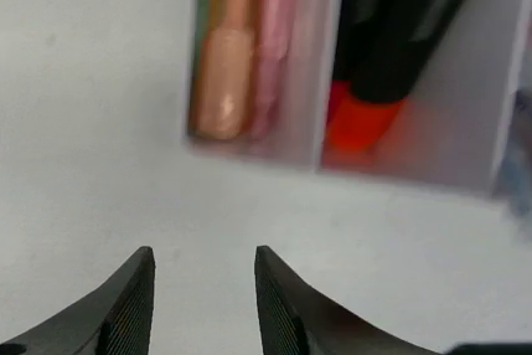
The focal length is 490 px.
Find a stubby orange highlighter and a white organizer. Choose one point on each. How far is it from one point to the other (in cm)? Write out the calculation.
Stubby orange highlighter: at (222, 94), depth ~ 19.6 cm
White organizer: at (468, 140), depth ~ 16.8 cm
Difference in the image plane ~ 8.7 cm
Depth difference = 19.6 - 16.8 = 2.8 cm
Straight-line distance = sqrt(difference in the image plane**2 + depth difference**2) = sqrt(8.7**2 + 2.8**2) = 9.1 cm
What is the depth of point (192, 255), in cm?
27.2
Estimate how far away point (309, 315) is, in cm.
9.2
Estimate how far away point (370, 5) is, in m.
0.187
